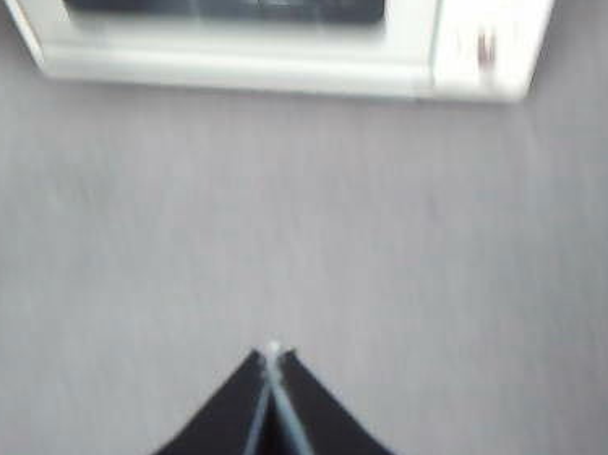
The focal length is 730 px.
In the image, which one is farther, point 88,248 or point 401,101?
point 401,101

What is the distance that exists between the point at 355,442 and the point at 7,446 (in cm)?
39.6

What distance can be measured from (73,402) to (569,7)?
486 millimetres

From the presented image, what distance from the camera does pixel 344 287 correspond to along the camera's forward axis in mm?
479

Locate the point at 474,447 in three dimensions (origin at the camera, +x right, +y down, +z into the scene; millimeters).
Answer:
(97, 126, 423)

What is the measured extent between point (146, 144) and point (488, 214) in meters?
0.25

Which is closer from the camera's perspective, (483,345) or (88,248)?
(483,345)

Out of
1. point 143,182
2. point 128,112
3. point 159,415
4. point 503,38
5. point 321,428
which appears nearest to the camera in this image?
point 321,428

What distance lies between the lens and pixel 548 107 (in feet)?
1.81

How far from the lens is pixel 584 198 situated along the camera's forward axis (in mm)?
509

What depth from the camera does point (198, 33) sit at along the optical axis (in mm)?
515

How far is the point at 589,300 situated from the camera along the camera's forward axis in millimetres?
470

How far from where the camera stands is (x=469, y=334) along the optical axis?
460mm

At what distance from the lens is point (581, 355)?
17.75 inches

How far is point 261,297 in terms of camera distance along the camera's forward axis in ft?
1.57

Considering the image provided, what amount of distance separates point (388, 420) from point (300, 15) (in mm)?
267

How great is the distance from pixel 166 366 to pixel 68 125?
0.22 m

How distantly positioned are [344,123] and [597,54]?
20.6 centimetres

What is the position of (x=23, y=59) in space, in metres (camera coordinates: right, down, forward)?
(-0.233, -0.140, 0.600)

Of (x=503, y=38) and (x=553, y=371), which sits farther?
(x=503, y=38)

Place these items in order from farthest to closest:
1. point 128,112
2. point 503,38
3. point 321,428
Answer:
point 128,112 > point 503,38 > point 321,428

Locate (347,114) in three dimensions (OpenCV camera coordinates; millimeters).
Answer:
(33, -87, 558)

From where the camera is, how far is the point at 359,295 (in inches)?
18.71
